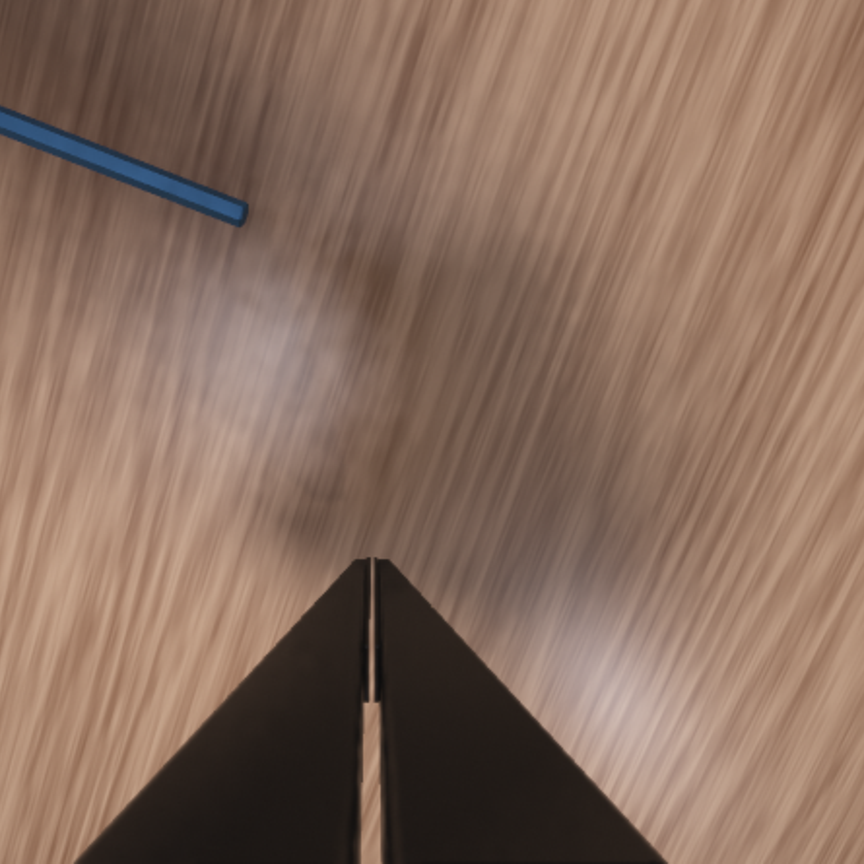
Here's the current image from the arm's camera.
how far left or right do the fingers have to go to be in line with the driver bit at <103, 160> -> Probably 5.8 cm to the left.
From the wrist camera view, how far is the spot at pixel <99, 785> from the fingertips? -> My estimate: 10.3 cm.
In the approach direction, what's the distance between the fingertips and the spot at pixel <740, 212>? -> That'd be 1.6 cm.
How far forward must the end effector still travel before its fingertips come level with the driver bit at <103, 160>? -> Around 1.1 cm to go.
How far above or below the gripper's pointing line is the driver bit at <103, 160> in the wrist camera image? -> 9.1 cm up in the wrist view.
Would a move to the left bring the gripper in line with the spot at pixel <740, 212>? Write 1 for yes and 0 for no. -> 0
How much higher or lower than the tool line is the spot at pixel <740, 212>, as seen by the wrist camera? -> 8.1 cm up in the wrist view.
